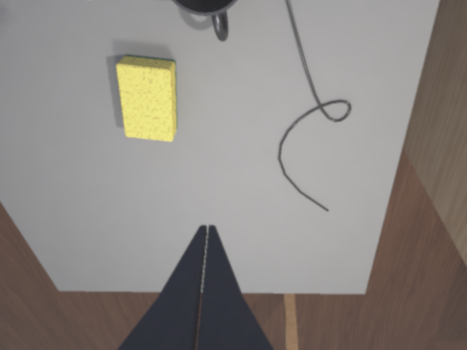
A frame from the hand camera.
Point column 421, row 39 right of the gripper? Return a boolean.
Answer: true
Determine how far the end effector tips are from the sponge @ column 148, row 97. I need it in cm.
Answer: That's about 39.0 centimetres.
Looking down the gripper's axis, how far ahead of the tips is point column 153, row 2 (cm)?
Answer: That'd be 39.2 centimetres.
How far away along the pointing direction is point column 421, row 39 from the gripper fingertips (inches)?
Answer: 14.6 inches along the approach axis.
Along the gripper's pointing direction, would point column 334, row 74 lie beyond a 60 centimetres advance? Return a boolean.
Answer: false
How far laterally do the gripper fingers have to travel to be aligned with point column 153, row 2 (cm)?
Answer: Looks like 8.6 centimetres left.
